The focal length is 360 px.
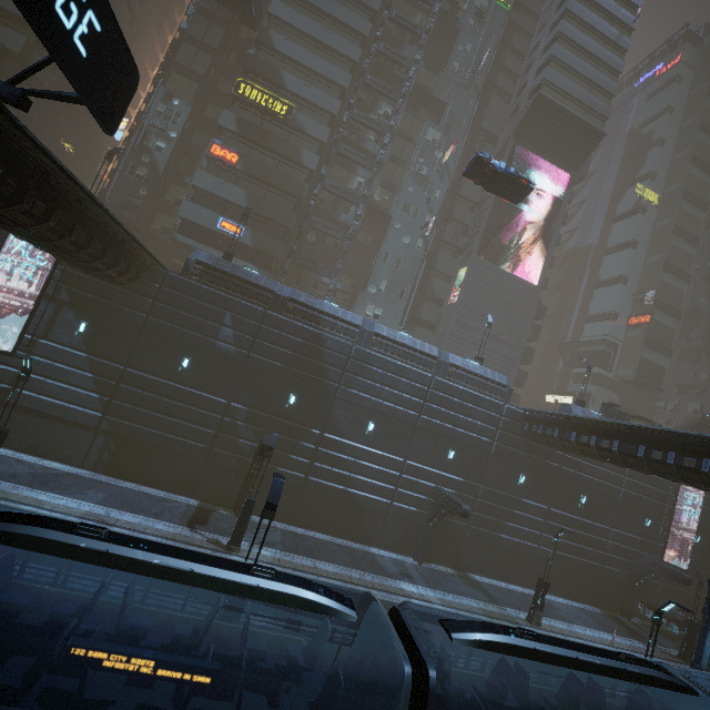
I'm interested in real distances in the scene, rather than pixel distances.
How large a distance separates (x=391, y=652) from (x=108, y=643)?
4414mm

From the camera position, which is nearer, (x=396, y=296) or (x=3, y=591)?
(x=3, y=591)

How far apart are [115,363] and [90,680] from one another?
18.9 metres

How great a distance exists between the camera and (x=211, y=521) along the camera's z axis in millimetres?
18750

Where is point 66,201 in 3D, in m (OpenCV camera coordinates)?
(-9.79, -5.21, 12.03)

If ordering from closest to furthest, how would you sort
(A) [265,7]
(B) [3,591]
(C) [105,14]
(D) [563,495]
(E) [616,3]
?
(B) [3,591] < (C) [105,14] < (D) [563,495] < (A) [265,7] < (E) [616,3]

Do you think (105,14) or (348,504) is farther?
(348,504)

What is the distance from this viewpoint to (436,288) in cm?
4025

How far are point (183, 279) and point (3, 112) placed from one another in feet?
42.0

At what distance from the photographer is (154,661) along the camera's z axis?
4.64 m

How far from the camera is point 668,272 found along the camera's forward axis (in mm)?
52094

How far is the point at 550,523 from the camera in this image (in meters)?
26.2

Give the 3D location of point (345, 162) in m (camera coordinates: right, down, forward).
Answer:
(-0.98, -19.94, 36.78)

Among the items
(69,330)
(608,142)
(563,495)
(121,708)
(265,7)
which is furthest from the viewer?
(608,142)

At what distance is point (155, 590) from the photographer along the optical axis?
1240cm

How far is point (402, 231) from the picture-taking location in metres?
37.9

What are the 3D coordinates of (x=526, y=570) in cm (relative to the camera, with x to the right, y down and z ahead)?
(1243, 1565, 2575)

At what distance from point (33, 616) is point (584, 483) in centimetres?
3148

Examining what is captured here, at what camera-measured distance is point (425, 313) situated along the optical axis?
131 ft

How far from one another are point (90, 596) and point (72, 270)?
771 inches

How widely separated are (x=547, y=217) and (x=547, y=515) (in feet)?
114

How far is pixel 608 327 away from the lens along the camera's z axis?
5269 centimetres

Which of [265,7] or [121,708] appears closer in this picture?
[121,708]
